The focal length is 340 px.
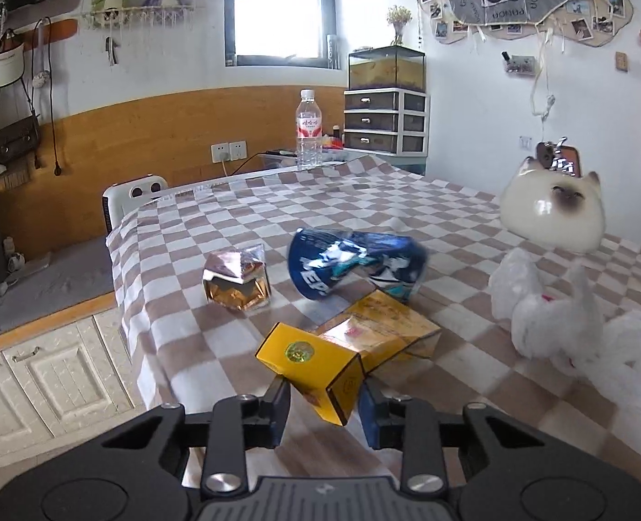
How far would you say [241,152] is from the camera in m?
1.510

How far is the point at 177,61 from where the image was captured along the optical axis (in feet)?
3.970

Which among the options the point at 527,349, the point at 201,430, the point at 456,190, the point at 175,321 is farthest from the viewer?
the point at 456,190

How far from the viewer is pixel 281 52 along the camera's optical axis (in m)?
1.536

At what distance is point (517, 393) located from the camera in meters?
0.167

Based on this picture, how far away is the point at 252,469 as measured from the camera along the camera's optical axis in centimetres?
13.2

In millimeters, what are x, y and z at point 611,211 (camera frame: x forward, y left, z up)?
(808, -943, 199)

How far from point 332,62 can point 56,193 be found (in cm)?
150.9

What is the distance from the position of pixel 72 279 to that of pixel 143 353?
2.970ft

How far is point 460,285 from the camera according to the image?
0.294 meters

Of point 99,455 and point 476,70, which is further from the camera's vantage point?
point 476,70

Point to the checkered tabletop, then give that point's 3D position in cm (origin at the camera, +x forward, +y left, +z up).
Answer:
[417, 208], at (54.5, -15.8, 8.8)

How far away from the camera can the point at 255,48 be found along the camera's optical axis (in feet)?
4.757

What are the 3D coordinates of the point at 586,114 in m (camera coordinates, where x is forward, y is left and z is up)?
(0.791, -0.858, 0.517)

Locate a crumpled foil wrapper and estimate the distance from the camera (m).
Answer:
(237, 281), 0.262 m

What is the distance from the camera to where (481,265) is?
0.338m

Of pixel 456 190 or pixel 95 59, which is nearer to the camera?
pixel 456 190

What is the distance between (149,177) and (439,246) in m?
0.980

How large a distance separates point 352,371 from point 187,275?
248 millimetres

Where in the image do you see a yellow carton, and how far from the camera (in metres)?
(311, 359), 0.135 metres
